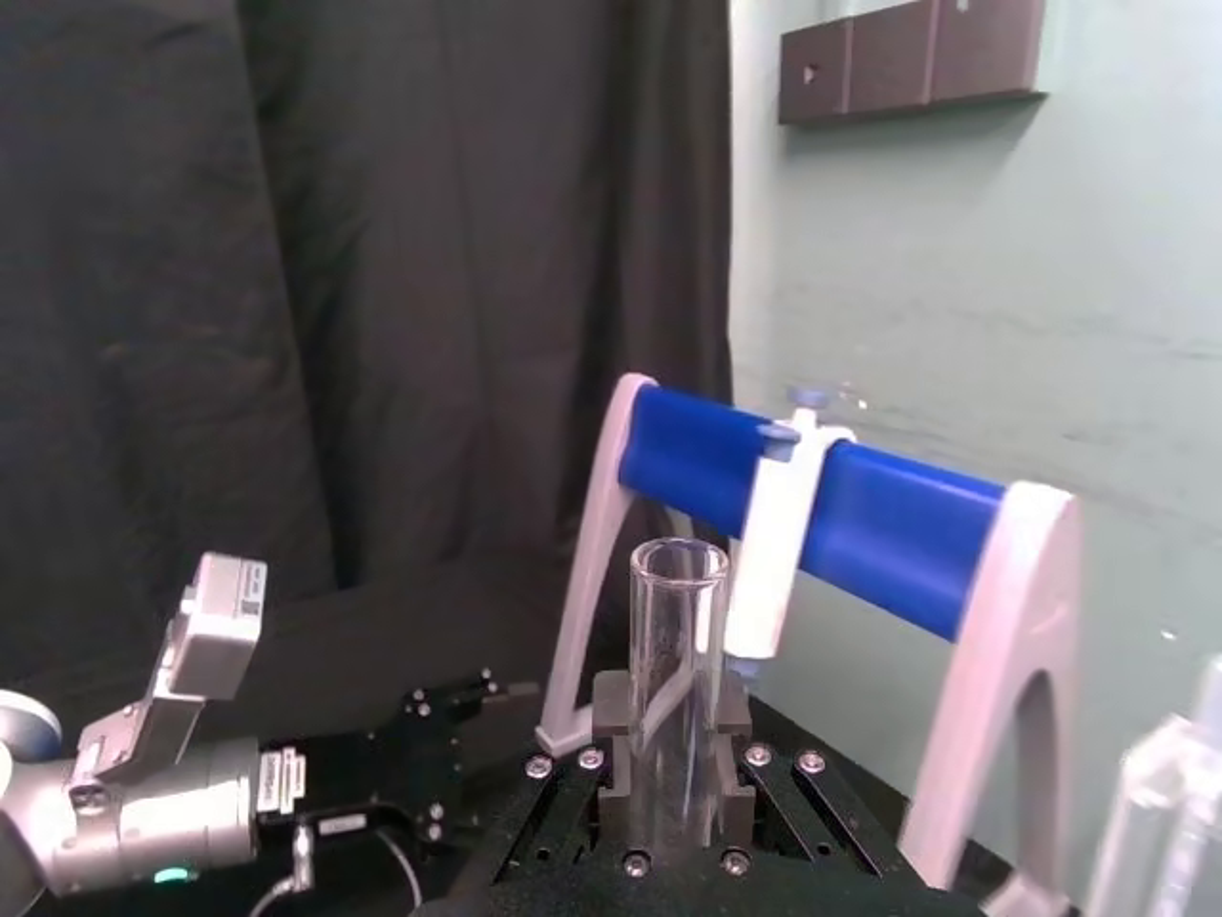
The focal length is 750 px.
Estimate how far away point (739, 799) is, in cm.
13.4
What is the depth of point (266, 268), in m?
0.659
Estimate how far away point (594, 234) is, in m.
0.826
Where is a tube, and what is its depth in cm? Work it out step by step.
Pixel: (694, 682)
Opposite edges: (632, 697), (716, 700)
Size in the image = √((716 - 632)² + (700 - 697)²) = 84 px
Physical size ≈ 1.6 cm
Depth = focal length × physical size / size in the image = 750 × 1.6 / 84 = 14.3 cm
